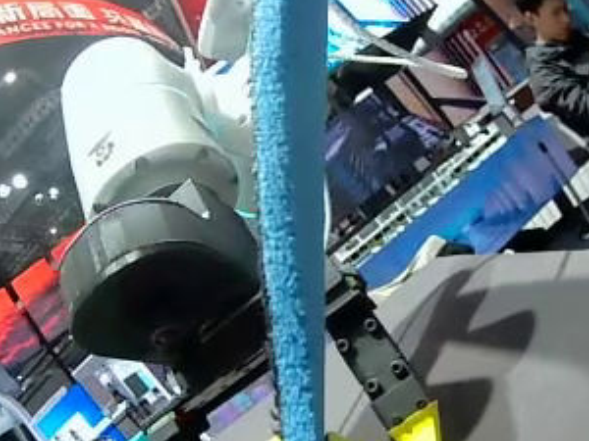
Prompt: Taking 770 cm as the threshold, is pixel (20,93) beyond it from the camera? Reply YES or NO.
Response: NO

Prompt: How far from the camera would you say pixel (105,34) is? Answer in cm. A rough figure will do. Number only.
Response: 416

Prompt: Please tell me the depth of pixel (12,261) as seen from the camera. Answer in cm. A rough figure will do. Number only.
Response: 646

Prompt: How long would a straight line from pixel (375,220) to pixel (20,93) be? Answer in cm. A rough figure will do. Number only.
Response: 481

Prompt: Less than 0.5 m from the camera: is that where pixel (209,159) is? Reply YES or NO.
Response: YES

